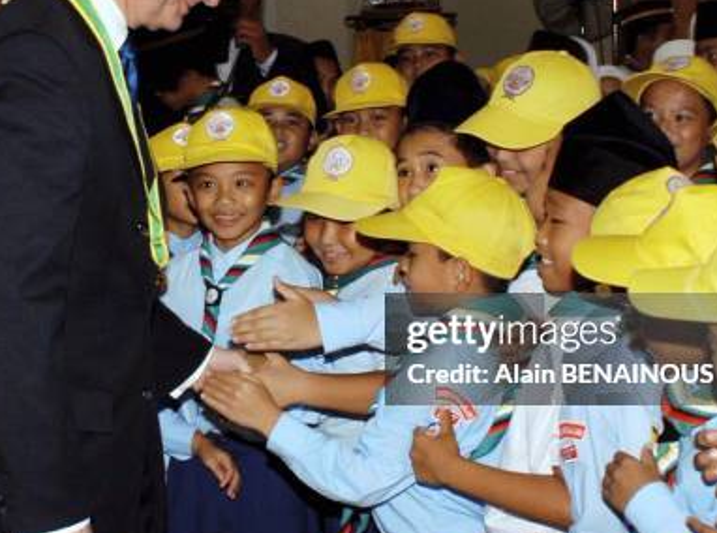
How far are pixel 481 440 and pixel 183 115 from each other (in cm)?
233

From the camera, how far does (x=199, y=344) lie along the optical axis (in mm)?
2631

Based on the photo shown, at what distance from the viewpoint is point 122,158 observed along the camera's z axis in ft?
6.61

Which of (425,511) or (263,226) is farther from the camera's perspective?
(263,226)

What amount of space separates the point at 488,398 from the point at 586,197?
17.6 inches

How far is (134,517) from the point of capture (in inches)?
85.0

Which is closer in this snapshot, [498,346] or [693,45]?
[498,346]

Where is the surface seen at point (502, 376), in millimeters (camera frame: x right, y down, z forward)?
(277, 212, 2668)

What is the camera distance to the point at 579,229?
272cm

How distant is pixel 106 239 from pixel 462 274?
3.06ft

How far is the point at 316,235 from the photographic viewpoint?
129 inches

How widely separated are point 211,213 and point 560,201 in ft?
3.07

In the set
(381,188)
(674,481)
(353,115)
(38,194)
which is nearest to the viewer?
(38,194)

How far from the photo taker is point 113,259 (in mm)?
2017

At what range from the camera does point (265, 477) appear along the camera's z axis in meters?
3.19

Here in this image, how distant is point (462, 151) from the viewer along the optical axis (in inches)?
136

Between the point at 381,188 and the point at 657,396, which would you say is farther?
the point at 381,188

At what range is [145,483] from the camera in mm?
2201

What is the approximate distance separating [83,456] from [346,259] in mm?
1352

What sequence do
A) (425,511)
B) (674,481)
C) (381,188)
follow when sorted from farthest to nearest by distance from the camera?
(381,188)
(425,511)
(674,481)

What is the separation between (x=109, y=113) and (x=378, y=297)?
3.56 feet

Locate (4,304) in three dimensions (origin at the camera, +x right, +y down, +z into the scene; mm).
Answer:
(-483, 53, 1840)

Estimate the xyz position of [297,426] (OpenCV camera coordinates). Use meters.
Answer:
(-0.12, 0.31, 2.62)
